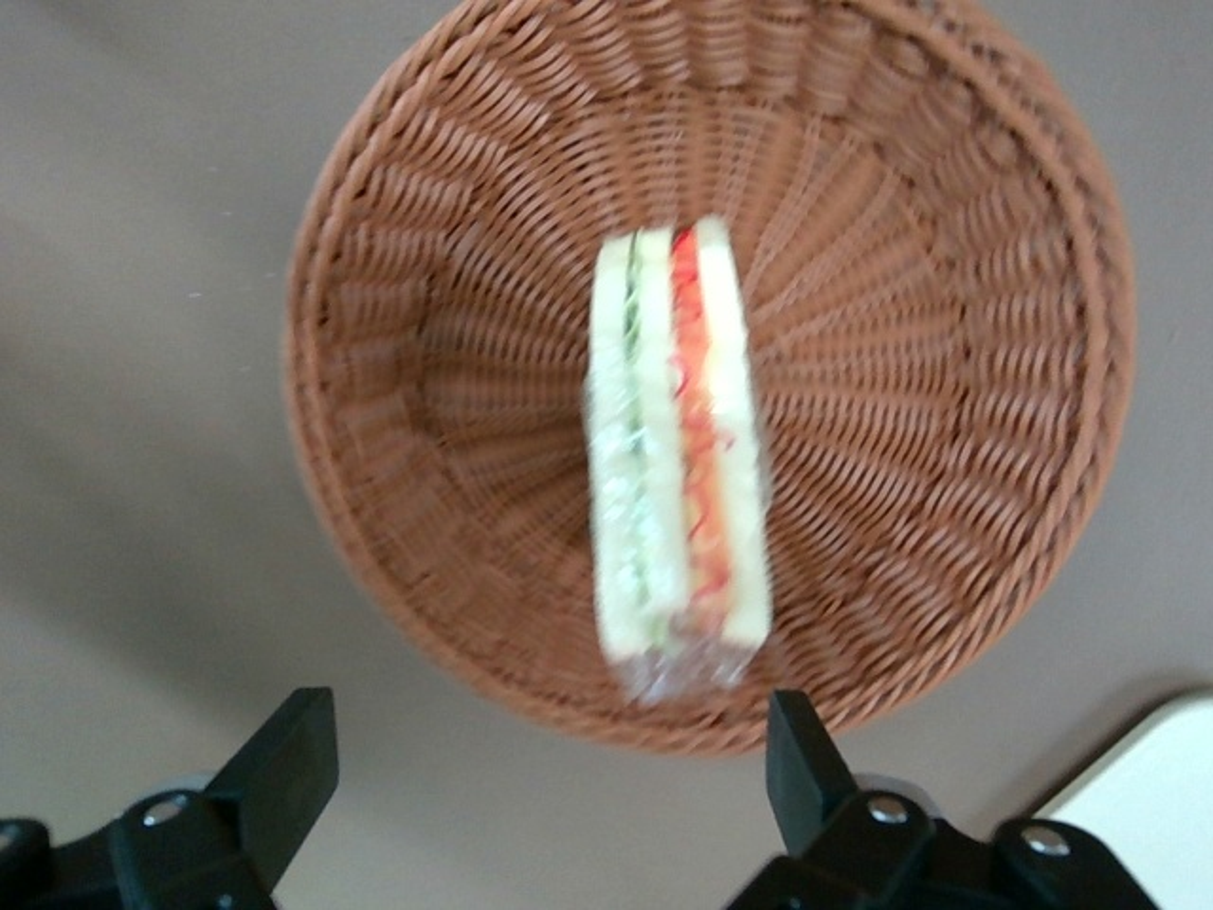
Input: Choose right or left: where is the basket at 381,476 relative to the sandwich in the photo?
[a] right [b] left
Output: [b]
Input: Given a 0.027 metres finger opening, is the sandwich too wide?
[a] Yes [b] No
Output: [a]
